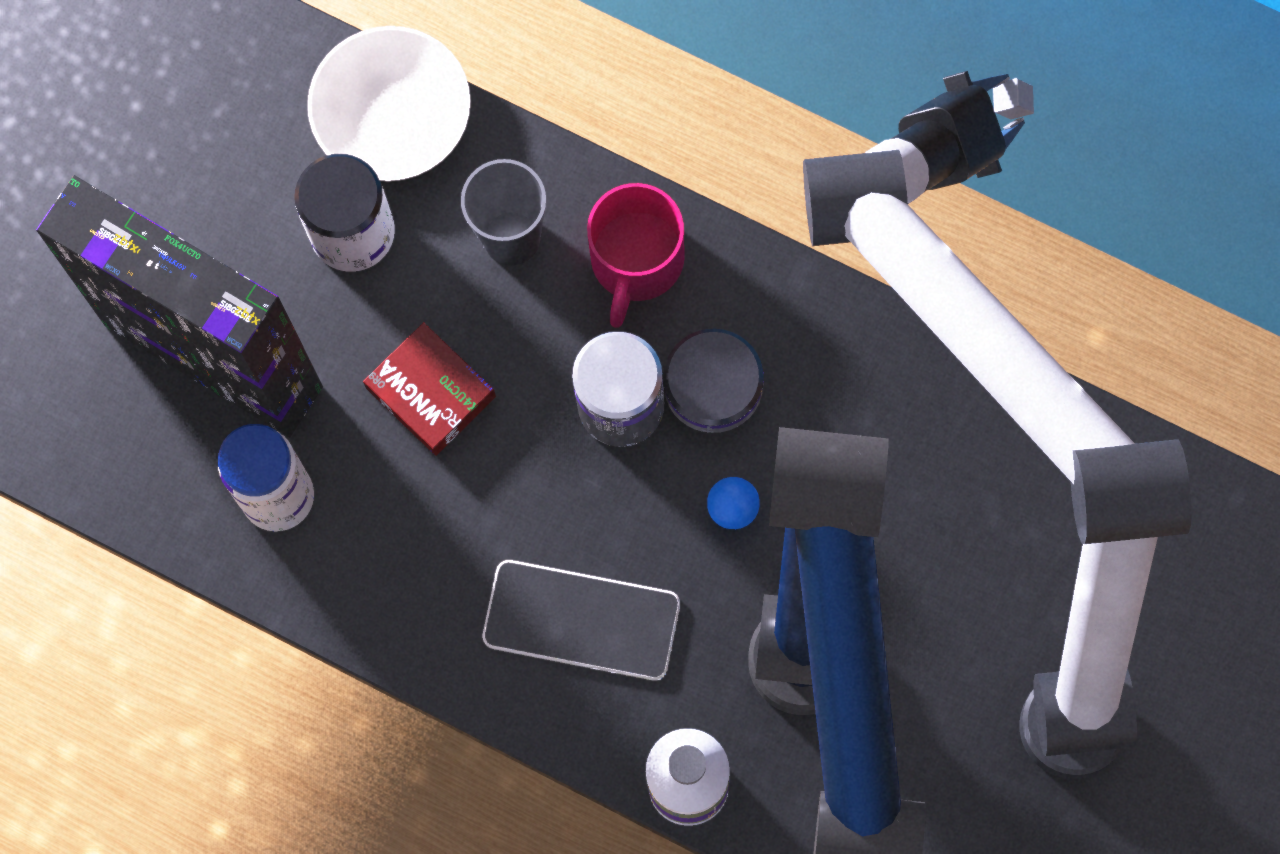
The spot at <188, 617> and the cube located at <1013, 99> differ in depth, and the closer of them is the cube located at <1013, 99>.
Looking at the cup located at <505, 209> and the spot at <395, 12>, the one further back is the spot at <395, 12>.
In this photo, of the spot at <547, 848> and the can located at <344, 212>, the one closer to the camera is the can located at <344, 212>.
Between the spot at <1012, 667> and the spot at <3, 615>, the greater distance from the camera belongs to the spot at <3, 615>.
